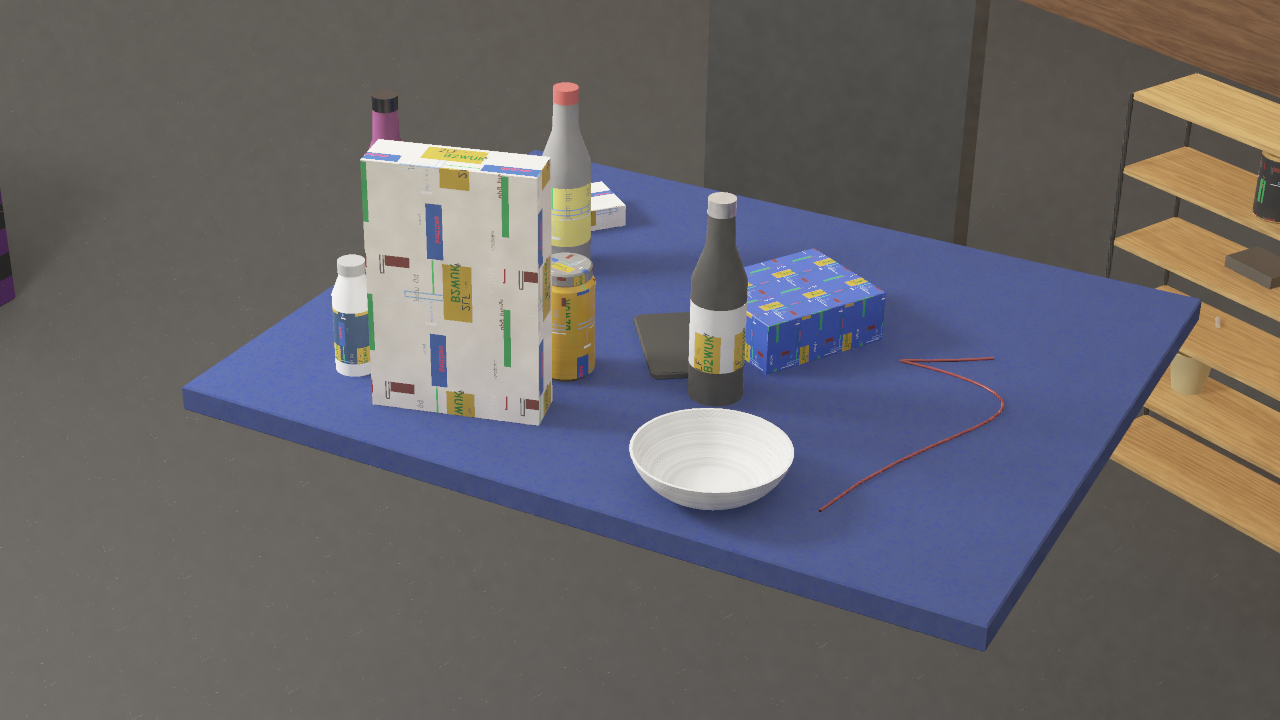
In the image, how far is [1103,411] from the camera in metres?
2.287

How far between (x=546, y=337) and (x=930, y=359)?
0.449 meters

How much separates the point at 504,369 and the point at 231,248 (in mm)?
2397

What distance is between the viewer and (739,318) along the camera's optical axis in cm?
224.3

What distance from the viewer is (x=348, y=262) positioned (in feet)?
7.488

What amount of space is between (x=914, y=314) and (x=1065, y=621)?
1.045 m

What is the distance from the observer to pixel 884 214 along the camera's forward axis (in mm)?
3843

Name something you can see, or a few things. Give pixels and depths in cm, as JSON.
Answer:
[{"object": "box", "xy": [459, 280], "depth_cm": 217.9}]

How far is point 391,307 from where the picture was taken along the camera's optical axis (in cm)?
221.3

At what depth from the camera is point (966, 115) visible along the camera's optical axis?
369.3cm

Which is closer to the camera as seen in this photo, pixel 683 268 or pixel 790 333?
pixel 790 333

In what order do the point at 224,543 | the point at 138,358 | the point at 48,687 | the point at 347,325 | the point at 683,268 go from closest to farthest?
the point at 347,325 → the point at 683,268 → the point at 48,687 → the point at 224,543 → the point at 138,358

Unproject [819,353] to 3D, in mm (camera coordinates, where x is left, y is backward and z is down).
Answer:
(-201, -2377, -7)

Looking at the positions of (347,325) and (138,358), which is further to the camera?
(138,358)

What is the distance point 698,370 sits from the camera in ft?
7.451

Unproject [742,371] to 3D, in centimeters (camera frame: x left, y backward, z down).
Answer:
(-11.0, -228.4, 1.2)

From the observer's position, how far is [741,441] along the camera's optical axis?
2176 mm

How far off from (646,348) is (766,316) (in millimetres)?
143
